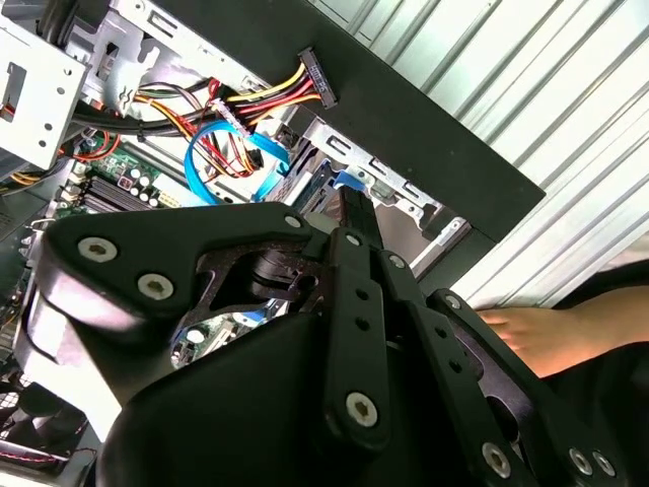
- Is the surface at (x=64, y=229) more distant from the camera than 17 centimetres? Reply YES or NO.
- NO
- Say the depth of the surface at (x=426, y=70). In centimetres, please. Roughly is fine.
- Roughly 34 centimetres.
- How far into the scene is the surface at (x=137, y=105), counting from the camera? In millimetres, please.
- 332 millimetres or so.
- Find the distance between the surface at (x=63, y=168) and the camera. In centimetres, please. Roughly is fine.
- Somewhere near 36 centimetres.
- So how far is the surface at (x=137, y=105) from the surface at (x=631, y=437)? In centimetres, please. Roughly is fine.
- Best guess: 64 centimetres.
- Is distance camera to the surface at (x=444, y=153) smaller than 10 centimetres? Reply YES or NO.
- NO
